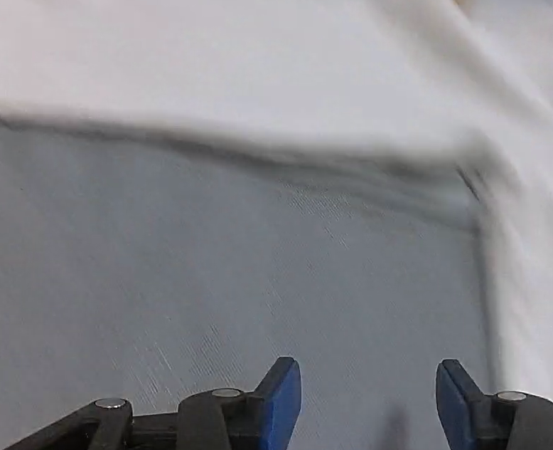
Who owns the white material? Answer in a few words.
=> Can't tell from the photo.
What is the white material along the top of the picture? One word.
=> Fabric
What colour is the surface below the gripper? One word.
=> Grey
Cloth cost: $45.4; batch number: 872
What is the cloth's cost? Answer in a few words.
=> It costs $45.4.
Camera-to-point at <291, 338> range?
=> Approximately 22.2 centimetres
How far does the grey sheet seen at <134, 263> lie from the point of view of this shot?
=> Approximately 23.4 centimetres
